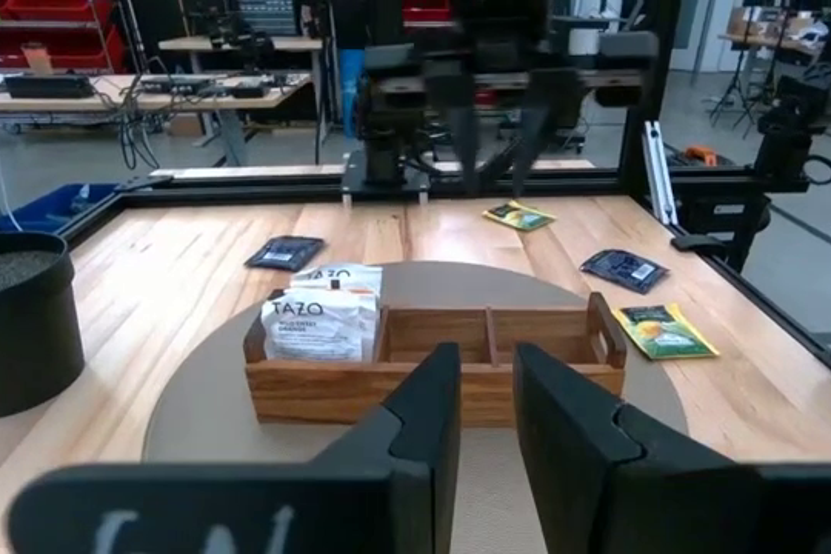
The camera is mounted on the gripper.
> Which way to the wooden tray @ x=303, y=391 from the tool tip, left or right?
Left.
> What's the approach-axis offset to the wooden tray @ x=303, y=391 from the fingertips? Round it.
Approximately 18 centimetres.
